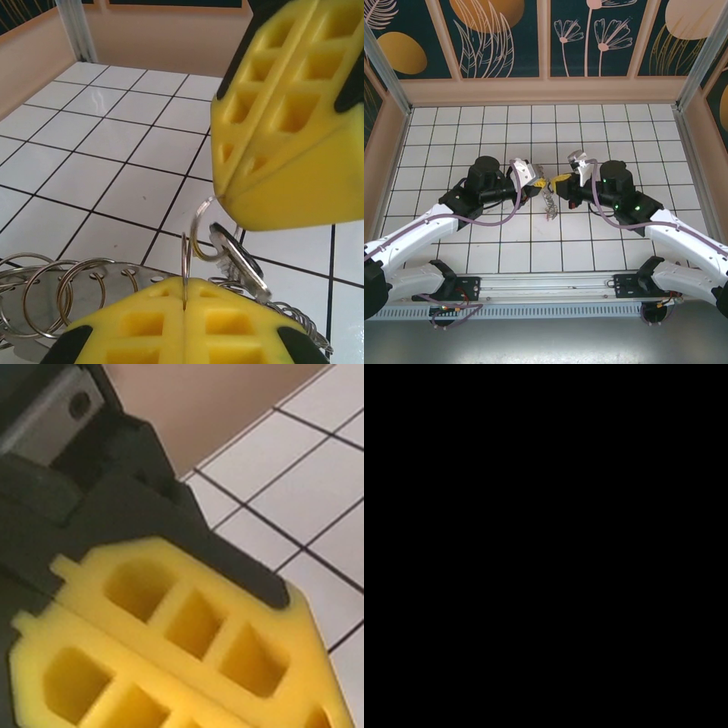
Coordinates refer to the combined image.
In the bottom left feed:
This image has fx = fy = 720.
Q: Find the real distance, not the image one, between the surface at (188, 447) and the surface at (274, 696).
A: 65.1 cm
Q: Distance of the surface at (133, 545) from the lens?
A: 12.7 cm
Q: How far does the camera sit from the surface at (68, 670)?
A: 12.1 cm
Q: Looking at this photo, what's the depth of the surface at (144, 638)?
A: 12.0 cm
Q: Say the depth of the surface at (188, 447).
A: 75.5 cm
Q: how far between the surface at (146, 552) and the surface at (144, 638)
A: 1.5 cm
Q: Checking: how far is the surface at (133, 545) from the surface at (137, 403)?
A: 61.4 cm
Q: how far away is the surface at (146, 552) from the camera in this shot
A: 12.7 cm
